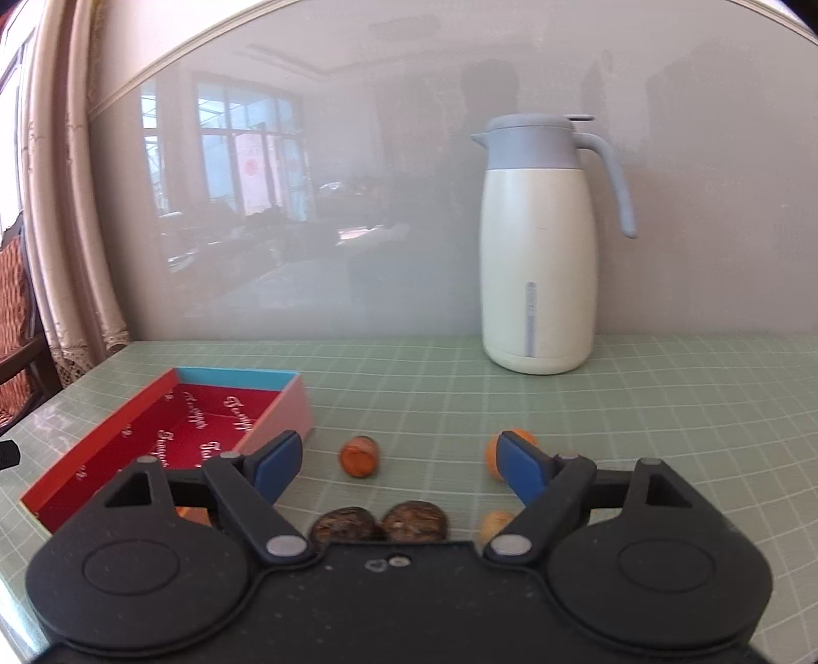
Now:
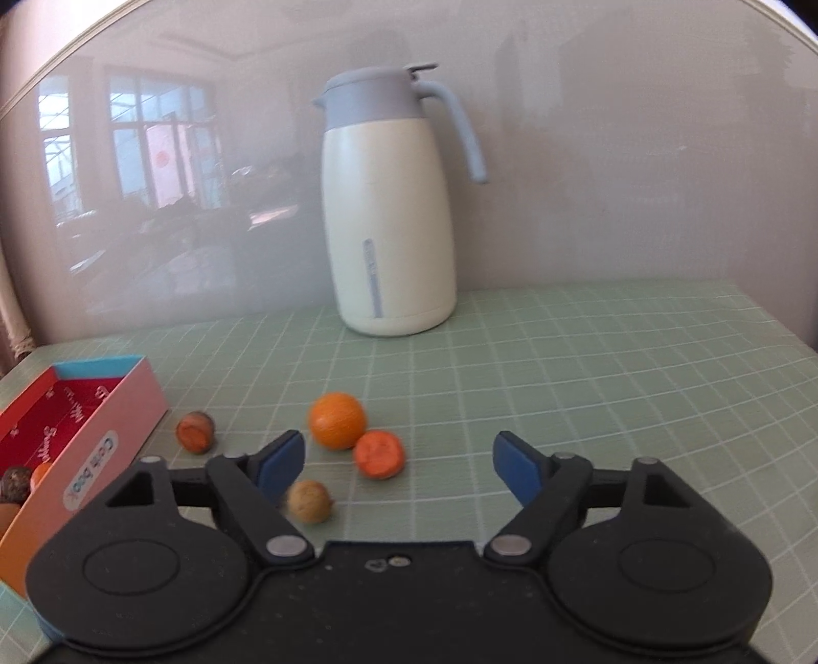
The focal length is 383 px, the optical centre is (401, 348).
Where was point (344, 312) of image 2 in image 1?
[491, 348]
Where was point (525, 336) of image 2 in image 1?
[656, 383]
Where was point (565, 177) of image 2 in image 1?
[687, 231]
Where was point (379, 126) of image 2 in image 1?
[546, 173]
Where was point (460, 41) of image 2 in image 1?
[599, 90]
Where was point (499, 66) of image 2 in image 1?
[634, 118]
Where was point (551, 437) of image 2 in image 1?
[688, 478]
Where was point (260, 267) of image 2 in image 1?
[396, 292]
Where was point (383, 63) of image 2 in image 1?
[529, 104]
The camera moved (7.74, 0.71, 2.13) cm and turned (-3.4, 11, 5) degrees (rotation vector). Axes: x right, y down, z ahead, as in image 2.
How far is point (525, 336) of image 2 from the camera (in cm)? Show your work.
Same point in image 1: (656, 383)
Lens distortion: too large to triangulate
Depth ≈ 35.3 cm
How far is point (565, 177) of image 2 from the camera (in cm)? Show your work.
Same point in image 1: (687, 231)
Lens distortion: too large to triangulate
Depth ≈ 41.2 cm
